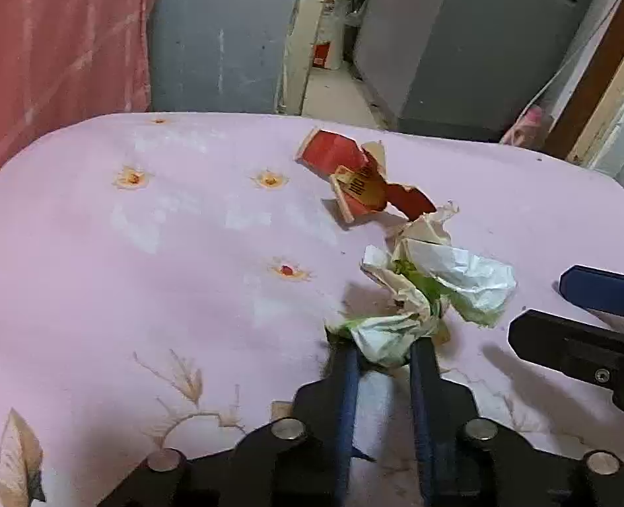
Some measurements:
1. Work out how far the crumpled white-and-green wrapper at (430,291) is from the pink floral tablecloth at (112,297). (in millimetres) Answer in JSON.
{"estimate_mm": 104}
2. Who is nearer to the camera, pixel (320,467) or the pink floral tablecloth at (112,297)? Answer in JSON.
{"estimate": "pixel (320,467)"}
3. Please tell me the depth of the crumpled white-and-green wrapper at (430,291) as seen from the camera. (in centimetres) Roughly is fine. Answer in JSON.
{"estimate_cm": 12}
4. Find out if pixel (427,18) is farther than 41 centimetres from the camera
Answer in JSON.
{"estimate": true}
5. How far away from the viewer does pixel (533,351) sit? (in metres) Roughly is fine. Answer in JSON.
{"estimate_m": 0.12}
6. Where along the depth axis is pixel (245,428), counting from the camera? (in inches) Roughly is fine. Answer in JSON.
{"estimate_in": 4}
